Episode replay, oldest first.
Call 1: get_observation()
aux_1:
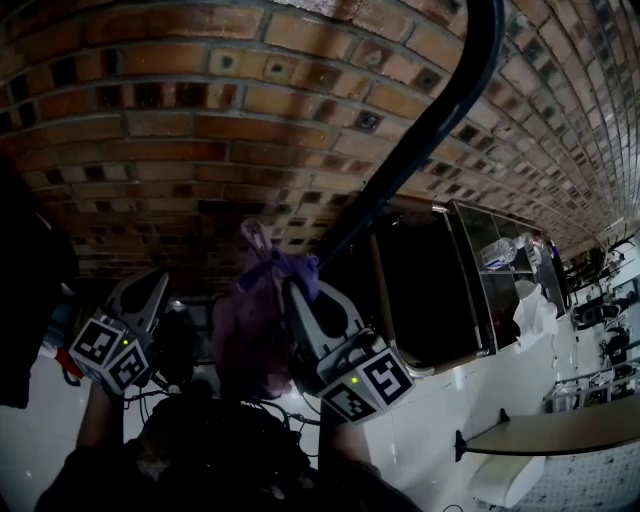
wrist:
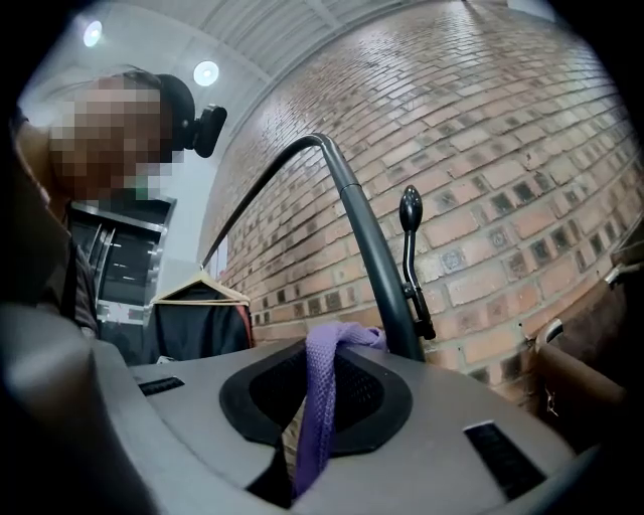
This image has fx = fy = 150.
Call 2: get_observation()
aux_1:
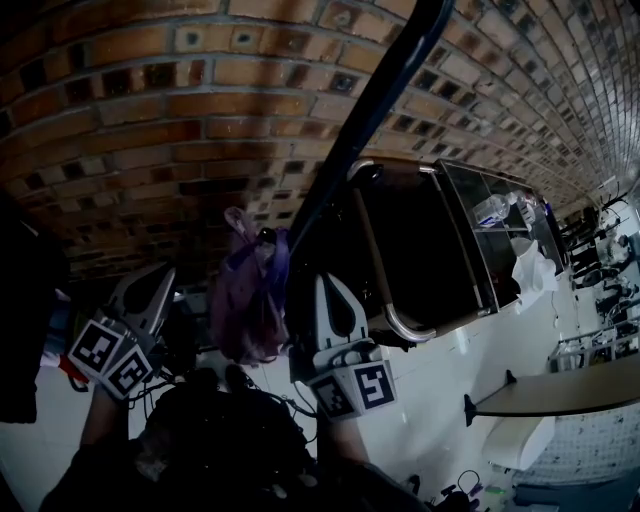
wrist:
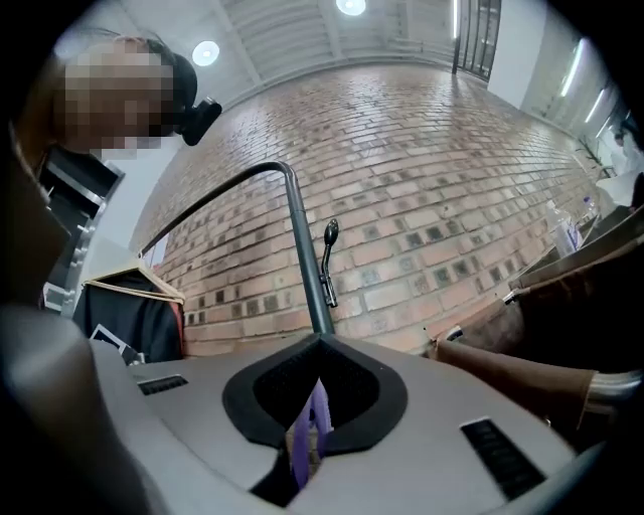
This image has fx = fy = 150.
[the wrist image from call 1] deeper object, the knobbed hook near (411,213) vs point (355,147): point (355,147)
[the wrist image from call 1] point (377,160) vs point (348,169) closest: point (348,169)
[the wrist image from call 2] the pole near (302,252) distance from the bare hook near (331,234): 47 millimetres
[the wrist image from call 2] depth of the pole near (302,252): 202 millimetres
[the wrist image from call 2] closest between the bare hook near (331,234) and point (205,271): the bare hook near (331,234)
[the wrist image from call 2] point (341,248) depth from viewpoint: 442 millimetres
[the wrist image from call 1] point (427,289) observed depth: 271 millimetres
